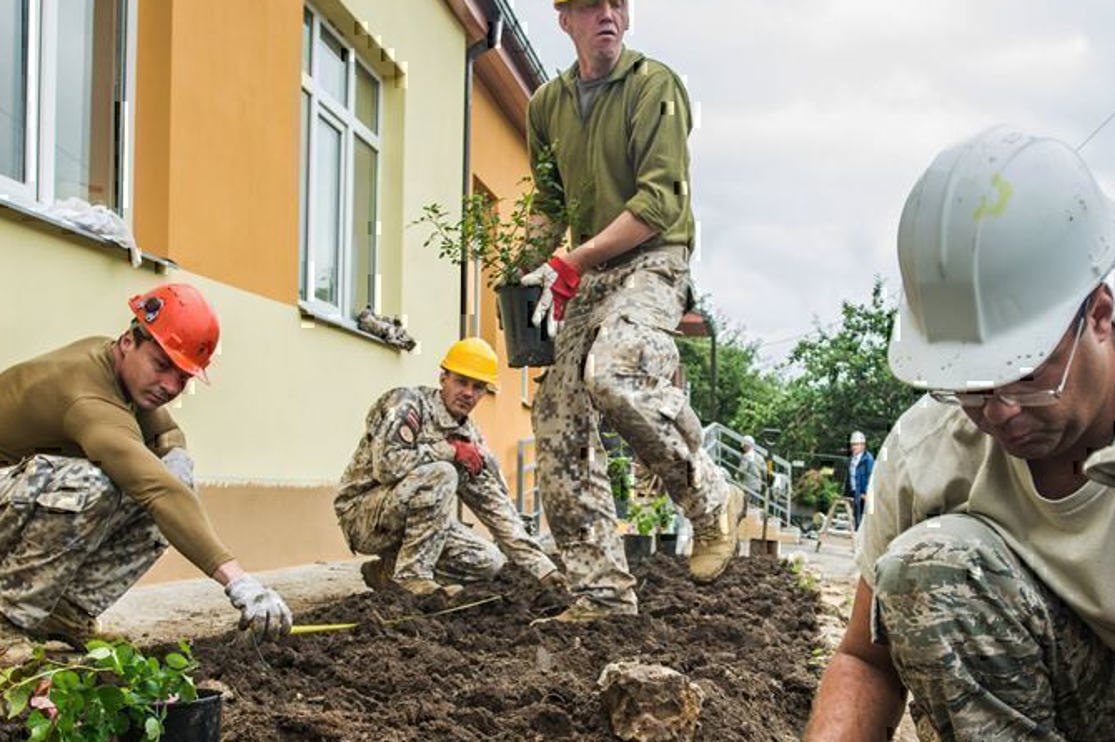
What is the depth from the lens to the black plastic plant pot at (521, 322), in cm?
444.9
